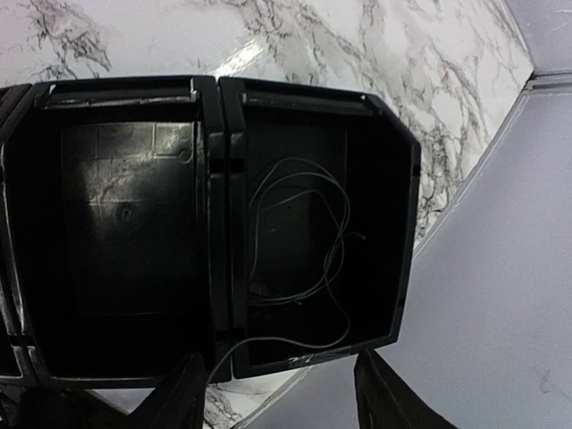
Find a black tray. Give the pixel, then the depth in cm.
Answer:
(404, 224), 18.4 cm

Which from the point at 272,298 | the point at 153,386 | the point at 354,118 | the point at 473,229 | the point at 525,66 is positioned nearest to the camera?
the point at 153,386

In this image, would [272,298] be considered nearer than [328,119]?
No

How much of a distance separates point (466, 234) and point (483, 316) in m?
0.104

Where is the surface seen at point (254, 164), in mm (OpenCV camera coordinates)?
(-18, -34, 222)

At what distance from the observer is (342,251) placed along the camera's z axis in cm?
25.3

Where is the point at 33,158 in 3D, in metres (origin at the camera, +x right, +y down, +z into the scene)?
(-0.138, -0.030, 0.134)

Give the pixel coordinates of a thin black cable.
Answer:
(345, 212)

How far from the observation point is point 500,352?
197 millimetres

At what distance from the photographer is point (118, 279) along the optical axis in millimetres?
203

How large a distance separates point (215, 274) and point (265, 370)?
0.234 ft

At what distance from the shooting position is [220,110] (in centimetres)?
14.9

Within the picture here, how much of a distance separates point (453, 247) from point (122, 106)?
335 millimetres

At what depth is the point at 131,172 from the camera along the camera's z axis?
196 mm

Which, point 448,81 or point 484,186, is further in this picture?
point 484,186

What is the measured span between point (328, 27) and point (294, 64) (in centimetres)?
5.0

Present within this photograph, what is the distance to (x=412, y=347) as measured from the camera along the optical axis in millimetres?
263

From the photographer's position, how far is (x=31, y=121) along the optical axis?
0.414 ft

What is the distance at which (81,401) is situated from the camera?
0.201 metres
